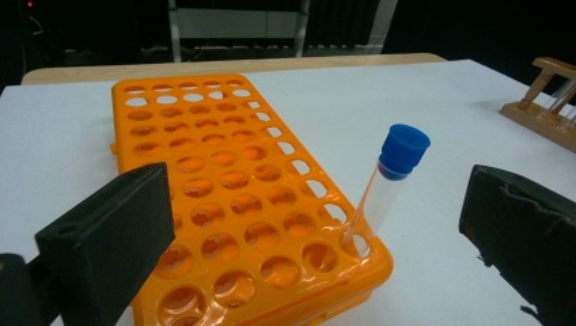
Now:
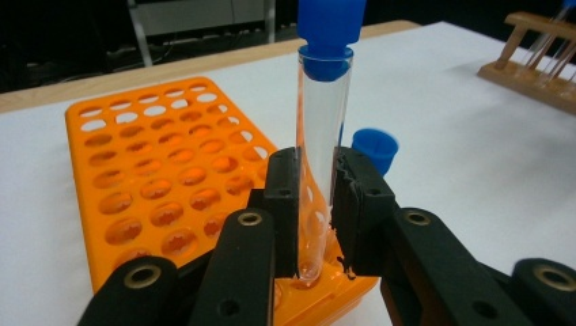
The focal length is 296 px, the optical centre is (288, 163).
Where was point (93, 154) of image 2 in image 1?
[134, 126]
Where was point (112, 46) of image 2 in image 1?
[146, 44]
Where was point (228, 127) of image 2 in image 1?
[260, 121]
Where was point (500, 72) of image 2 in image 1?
[523, 112]
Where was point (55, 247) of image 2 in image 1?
hidden
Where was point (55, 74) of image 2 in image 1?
[89, 61]
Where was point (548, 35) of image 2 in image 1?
[573, 83]
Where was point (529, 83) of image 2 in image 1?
[550, 126]
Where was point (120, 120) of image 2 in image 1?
[161, 101]
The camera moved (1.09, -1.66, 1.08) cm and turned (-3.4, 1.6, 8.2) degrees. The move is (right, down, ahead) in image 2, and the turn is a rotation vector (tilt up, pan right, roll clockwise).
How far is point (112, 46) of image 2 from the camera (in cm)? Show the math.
Same point in image 1: (146, 44)
Lens distortion: small
Corrected for the turn = (146, 44) rotated by (3.4, -1.6, -8.2) degrees = (115, 44)
Parallax in x = 115 - 112 = 3 px, too small to triangulate
Depth by eye ≈ 177.7 cm
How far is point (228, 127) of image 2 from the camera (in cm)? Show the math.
Same point in image 1: (260, 121)
Lens distortion: small
Corrected for the turn = (260, 121) rotated by (3.4, -1.6, -8.2) degrees = (244, 108)
Parallax in y = 108 - 127 = -19 px
Pixels from centre = 108 - 163 = -55 px
Depth = (focal length * move down - pixels from centre * move ahead) / parallax = (296 * (-1.66) - (-55) * 1.08) / (-19) = (-491.36 - (-59.4)) / (-19) = -431.96 / (-19) = 22.7 cm
